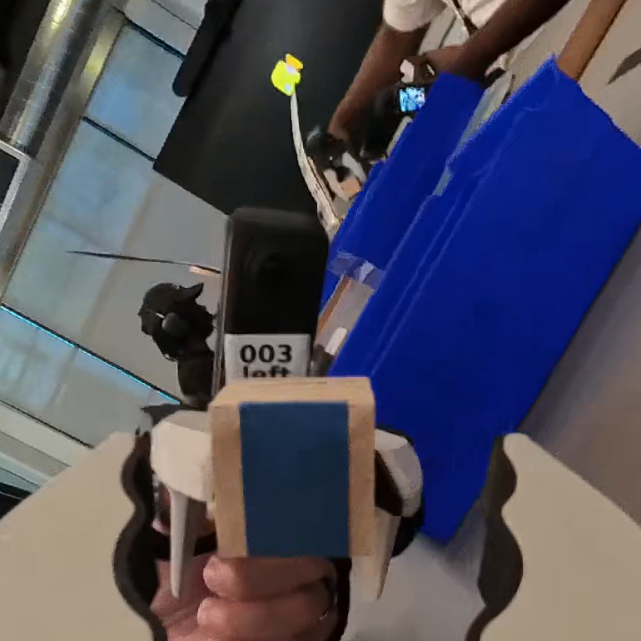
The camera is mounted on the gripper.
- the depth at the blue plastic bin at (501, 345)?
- 42.0cm
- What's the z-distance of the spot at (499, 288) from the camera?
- 42.0cm
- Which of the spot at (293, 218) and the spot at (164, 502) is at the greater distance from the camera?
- The spot at (293, 218)
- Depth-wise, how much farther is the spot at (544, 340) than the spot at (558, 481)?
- 32.2cm
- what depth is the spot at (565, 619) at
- 7.6cm
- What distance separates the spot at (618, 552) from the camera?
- 8.9cm
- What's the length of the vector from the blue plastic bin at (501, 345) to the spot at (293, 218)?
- 17.9cm
